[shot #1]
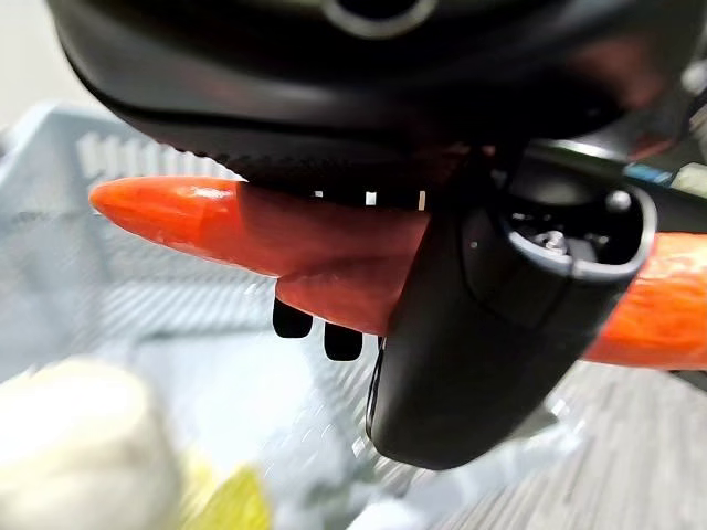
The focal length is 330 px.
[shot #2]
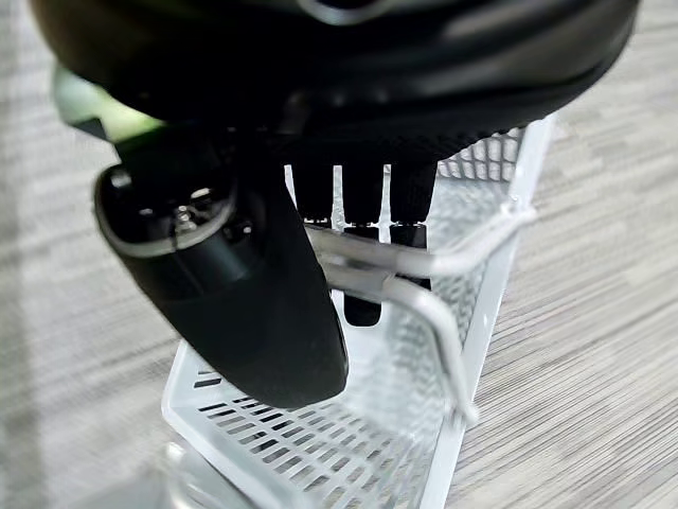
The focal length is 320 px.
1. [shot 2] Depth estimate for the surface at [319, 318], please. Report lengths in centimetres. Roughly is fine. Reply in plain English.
That's 7 centimeters.
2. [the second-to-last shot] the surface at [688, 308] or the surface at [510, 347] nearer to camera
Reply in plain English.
The surface at [510, 347] is nearer.
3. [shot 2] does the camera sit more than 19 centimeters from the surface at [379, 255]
Nope.
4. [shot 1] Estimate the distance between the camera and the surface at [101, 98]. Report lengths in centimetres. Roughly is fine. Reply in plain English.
It's roughly 6 centimeters from the lens.
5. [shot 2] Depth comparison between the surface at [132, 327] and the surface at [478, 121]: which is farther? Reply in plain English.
The surface at [132, 327] is the farther one.
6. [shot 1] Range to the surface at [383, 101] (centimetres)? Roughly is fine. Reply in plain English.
It's about 5 centimeters away.
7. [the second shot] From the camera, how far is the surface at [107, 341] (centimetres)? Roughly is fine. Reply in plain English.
About 56 centimeters from the camera.
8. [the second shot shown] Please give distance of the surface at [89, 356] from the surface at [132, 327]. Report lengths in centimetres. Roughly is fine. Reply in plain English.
My estimate is 8 centimeters.
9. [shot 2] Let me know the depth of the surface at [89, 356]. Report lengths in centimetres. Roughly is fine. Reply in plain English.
Its depth is about 55 centimeters.
